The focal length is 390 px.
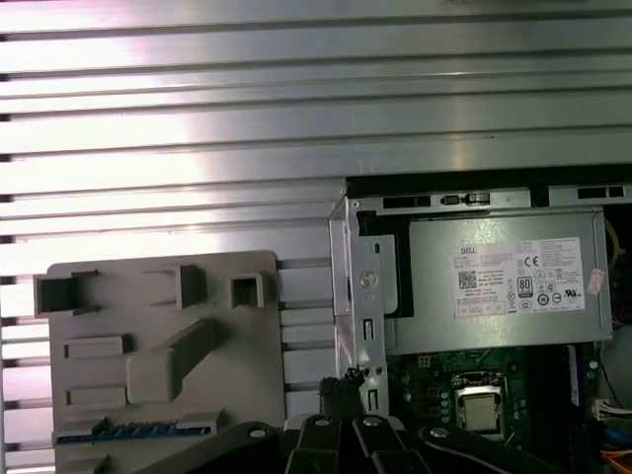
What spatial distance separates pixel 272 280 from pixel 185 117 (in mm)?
183

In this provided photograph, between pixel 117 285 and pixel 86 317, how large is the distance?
4.2 cm

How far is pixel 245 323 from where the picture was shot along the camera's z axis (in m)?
0.373

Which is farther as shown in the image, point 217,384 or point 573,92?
point 573,92

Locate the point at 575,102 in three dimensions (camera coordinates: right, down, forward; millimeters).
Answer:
(265, -143, 393)

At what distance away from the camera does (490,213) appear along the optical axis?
226 millimetres

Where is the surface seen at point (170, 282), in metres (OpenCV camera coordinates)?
(-0.137, 0.038, 0.370)

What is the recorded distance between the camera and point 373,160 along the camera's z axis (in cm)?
38.7

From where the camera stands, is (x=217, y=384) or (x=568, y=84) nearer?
(x=217, y=384)

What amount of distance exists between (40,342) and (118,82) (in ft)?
0.869

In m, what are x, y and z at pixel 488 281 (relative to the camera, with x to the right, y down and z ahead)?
(0.101, 0.023, 0.227)

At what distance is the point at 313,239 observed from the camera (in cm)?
38.2

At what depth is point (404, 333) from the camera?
224 mm

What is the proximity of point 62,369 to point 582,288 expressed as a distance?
1.412 feet

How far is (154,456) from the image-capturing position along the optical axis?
365 millimetres

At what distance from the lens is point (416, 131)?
389 mm

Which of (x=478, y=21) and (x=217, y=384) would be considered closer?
(x=217, y=384)

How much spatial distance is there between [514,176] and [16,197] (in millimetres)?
436

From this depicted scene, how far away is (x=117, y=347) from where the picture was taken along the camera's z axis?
1.175ft

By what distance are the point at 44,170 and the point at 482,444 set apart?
433 millimetres

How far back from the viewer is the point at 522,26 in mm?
395
